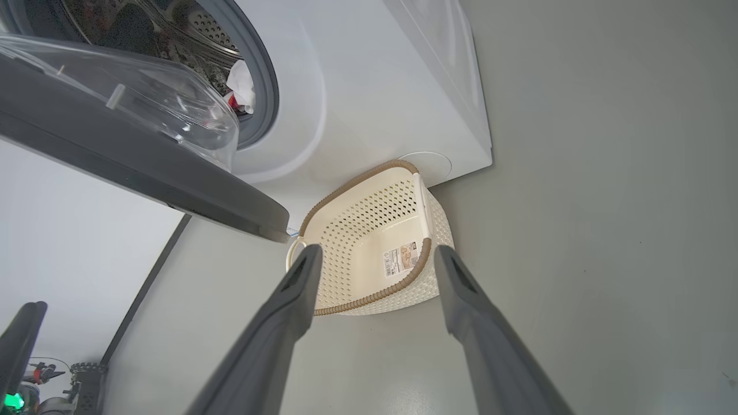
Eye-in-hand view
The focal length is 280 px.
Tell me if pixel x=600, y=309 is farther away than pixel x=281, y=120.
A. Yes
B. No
B
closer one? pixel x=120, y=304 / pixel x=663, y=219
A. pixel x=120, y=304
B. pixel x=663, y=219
B
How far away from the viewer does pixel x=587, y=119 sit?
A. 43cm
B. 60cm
A
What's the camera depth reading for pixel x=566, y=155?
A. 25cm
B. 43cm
B
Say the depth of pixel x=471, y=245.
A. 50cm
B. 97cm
A
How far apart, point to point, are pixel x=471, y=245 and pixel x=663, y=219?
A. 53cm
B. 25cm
B
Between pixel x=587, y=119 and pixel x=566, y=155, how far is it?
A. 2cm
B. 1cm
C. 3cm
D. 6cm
D
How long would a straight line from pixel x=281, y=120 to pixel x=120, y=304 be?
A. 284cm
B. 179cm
B
